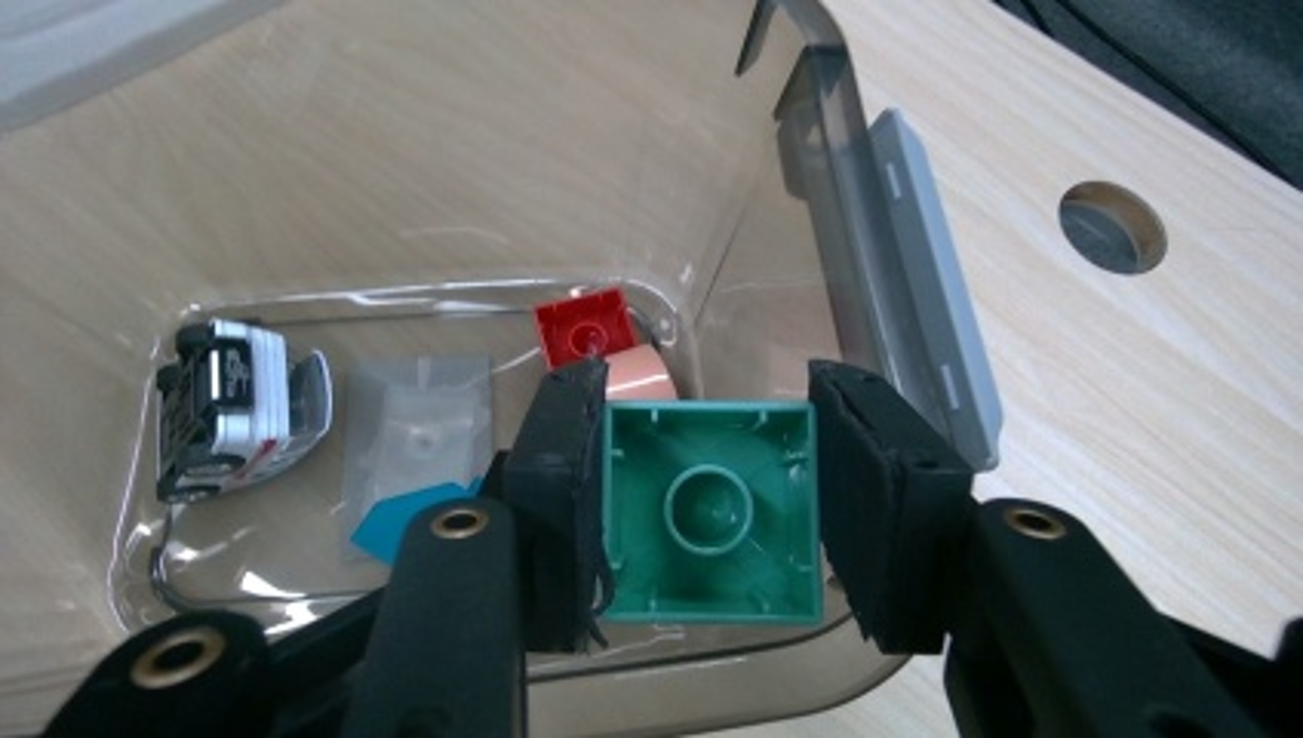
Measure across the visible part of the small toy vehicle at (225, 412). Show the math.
Real size ≈ 5.1 cm
Edge pixels: (161, 412), (330, 412)
Size in the image = 330 - 161 = 169 px
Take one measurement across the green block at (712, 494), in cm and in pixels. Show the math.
Real size ≈ 2.9 cm
Edge pixels: (712, 404), (712, 619)
Size in the image = 619 - 404 = 215 px
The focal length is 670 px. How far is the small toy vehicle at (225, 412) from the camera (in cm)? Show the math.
Depth = focal length * real size / size in the image = 670 * 5.1 / 169 = 20.2 cm
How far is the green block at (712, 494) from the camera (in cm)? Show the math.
Depth = focal length * real size / size in the image = 670 * 2.9 / 215 = 9.0 cm
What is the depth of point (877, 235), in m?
0.131
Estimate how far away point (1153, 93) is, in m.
1.220
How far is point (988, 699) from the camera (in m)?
0.065
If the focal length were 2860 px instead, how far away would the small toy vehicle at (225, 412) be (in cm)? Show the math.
Depth = focal length * real size / size in the image = 2860 * 5.1 / 169 = 86.3 cm
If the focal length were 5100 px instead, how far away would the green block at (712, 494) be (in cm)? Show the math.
Depth = focal length * real size / size in the image = 5100 * 2.9 / 215 = 68.8 cm
